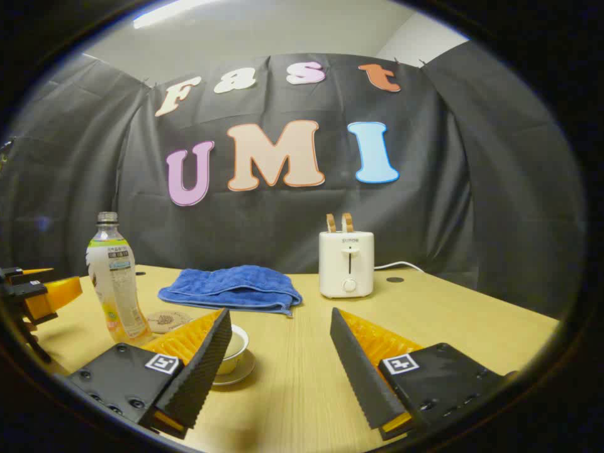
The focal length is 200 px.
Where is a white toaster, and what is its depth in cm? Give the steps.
Location: (346, 264)
Edges: (319, 264), (374, 264)
Span in pixels = 374 - 319 = 55 px
Physical span ≈ 12.5 cm
Distance = focal length · physical span / span in pixels = 200 · 12.5 / 55 = 45.5 cm
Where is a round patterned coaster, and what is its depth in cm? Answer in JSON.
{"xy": [167, 319], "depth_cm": 28.3}
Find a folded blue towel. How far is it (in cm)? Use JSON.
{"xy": [232, 288], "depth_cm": 41.7}
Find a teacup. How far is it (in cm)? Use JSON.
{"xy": [236, 347], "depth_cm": 16.9}
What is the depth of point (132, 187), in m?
0.89
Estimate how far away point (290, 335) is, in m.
0.28
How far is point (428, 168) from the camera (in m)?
0.58
